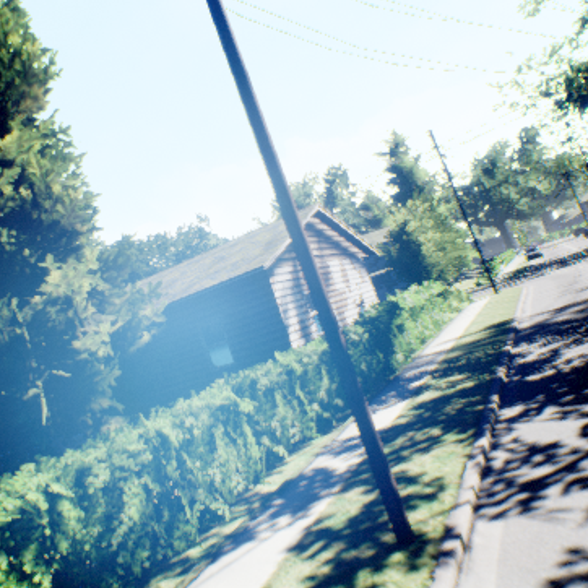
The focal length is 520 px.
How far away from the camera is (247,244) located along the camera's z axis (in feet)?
63.1

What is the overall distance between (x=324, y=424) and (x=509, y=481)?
6024mm

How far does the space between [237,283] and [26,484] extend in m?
10.9

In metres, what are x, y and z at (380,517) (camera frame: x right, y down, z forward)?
(1.05, 2.87, 7.22)

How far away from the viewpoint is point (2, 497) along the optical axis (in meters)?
5.52

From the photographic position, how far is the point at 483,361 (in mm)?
15550

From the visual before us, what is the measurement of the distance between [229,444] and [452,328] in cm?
1777

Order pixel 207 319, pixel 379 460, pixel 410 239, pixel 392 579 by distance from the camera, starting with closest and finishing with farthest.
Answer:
pixel 392 579
pixel 379 460
pixel 207 319
pixel 410 239

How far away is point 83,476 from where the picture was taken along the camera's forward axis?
6534 millimetres

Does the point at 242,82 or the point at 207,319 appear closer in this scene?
the point at 242,82

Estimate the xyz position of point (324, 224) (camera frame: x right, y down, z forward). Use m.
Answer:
(1.12, -2.96, 22.25)

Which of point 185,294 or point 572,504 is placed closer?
point 572,504

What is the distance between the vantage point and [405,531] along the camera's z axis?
6.33 m

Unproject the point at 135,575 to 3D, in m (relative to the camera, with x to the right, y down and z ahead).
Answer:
(-2.20, 3.84, 7.10)

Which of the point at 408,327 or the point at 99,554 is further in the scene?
the point at 408,327

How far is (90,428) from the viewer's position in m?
14.3

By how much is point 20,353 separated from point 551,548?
12.5 metres

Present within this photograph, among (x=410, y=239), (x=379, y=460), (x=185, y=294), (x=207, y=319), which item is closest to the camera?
(x=379, y=460)

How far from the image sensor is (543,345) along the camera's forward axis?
52.2 ft

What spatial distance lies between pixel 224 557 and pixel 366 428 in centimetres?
286

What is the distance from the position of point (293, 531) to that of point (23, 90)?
15860mm

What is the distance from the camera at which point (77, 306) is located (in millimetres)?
14706

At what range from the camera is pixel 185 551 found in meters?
8.15
